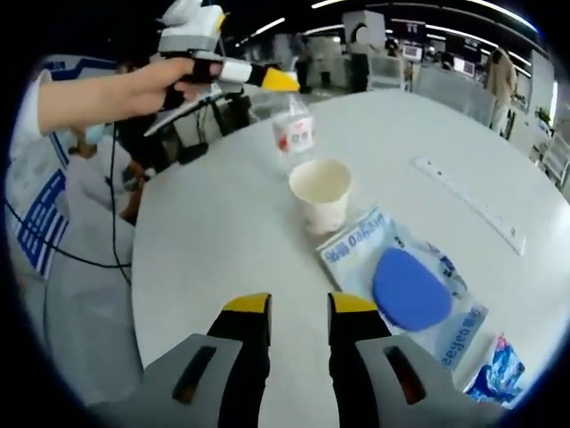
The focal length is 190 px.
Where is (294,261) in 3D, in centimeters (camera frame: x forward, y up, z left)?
(22.0, -6.5, 0.1)

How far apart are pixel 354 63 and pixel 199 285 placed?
3635mm

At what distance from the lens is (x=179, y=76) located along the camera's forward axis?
14.0 cm

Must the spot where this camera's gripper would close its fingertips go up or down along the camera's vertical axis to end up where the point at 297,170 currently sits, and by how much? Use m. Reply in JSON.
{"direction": "up", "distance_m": 0.097}

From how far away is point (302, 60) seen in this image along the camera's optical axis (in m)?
3.217

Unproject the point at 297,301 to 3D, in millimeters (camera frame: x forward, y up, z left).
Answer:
(185, -102, -3)

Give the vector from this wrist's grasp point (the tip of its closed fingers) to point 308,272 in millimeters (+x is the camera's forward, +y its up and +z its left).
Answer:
(80, -19, -4)

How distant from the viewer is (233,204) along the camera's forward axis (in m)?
0.309

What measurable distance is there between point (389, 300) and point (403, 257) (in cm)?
5.4

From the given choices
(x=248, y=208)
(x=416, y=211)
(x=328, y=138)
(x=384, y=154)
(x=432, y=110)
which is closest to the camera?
(x=416, y=211)

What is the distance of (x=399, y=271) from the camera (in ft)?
0.571

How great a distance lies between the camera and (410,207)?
24.2 centimetres

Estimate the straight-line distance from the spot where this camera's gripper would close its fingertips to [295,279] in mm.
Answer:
82

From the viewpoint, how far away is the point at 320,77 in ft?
11.144

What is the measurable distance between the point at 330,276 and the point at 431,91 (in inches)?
40.13

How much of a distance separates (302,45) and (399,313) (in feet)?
15.225

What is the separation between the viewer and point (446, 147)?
33.4 centimetres

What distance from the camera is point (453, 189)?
0.809 ft

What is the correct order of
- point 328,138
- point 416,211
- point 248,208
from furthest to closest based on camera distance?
point 328,138
point 248,208
point 416,211

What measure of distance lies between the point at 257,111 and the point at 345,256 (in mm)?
1466

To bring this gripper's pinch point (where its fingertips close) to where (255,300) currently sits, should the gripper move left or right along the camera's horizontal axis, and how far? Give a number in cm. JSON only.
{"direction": "left", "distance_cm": 3.3}

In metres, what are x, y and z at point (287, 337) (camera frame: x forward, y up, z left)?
(0.158, -0.132, 0.008)

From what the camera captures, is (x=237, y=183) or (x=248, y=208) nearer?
(x=248, y=208)

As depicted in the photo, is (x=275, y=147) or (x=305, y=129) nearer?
(x=305, y=129)

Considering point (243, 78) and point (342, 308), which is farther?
point (243, 78)

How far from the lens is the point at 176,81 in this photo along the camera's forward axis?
155 mm

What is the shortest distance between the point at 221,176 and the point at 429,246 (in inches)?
15.51
